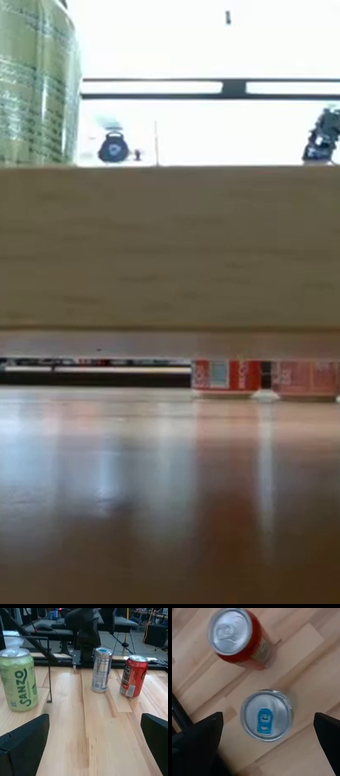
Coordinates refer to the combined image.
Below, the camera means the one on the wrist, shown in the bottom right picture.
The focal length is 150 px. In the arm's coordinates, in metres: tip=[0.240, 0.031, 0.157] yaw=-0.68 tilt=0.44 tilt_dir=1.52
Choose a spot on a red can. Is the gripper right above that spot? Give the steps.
Red can: pixel (237, 637)
Where the gripper would land: (277, 713)
Offset right in the picture ≈ -0.042 m
Offset up in the picture ≈ 0.079 m
Picture right, in the arm's axes = (cos(yaw), sin(yaw)) = (cos(-0.68), sin(-0.68)) = (0.778, -0.629)
Picture up, in the arm's axes = (-sin(yaw), cos(yaw)) = (0.629, 0.778)
Move = offset right × picture right + offset up × picture up = -0.042 × (0.778, -0.629) + 0.079 × (0.629, 0.778) = (0.017, 0.088) m
New position = tip + move = (0.240, 0.031) + (0.017, 0.088) = (0.257, 0.119) m
Distance to move = √(0.017² + 0.088²) = 0.090 m
Lined up (within 0.02 m)? 0.090 ≥ 0.02, so no
